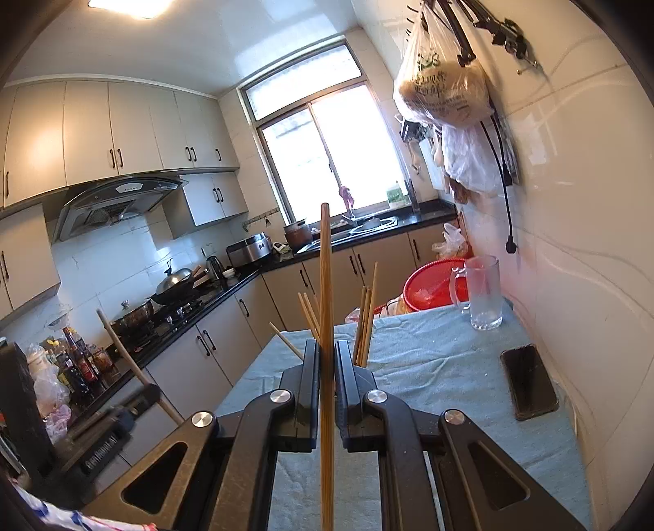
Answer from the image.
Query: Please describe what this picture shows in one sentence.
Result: The picture shows a kitchen with pale cabinets and dark countertops, viewed from behind a dark gripper that holds a slender wooden stick above a table with a light blue covering.
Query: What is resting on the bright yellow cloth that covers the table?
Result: The table covering is light blue rather than yellow, and a glass mug and a dark phone-like object rest on it.
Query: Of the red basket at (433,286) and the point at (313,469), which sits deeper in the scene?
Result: The red basket at (433,286)
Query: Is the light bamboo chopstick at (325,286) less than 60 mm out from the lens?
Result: No
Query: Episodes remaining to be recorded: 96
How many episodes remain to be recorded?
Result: 96 episodes
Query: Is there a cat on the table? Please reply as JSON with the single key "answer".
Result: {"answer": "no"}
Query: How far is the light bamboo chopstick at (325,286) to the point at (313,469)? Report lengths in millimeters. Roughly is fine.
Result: 339 mm
